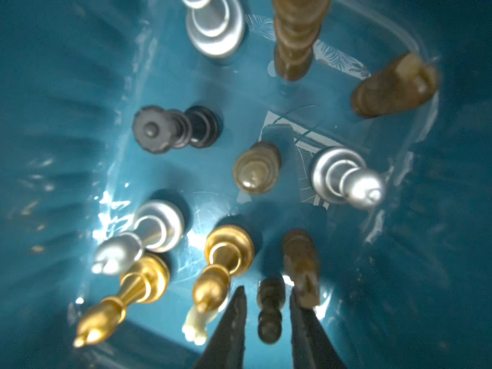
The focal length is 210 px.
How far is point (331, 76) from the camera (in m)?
0.096
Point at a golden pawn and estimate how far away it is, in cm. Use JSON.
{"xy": [229, 252], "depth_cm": 9.4}
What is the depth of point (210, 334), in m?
0.117
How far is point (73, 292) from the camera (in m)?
0.114
